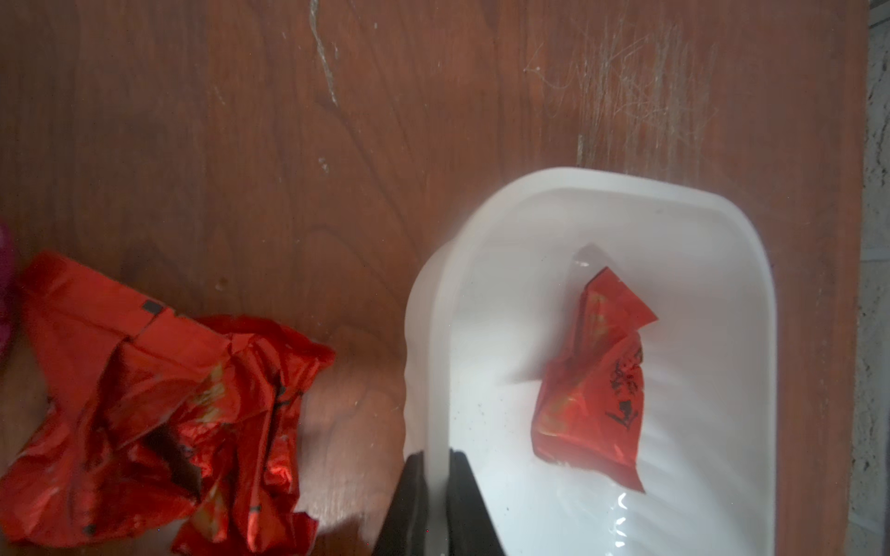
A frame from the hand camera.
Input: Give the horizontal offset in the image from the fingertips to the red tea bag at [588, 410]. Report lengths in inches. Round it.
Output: 3 inches right
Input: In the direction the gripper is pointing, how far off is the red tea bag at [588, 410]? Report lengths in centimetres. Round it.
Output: 5 centimetres
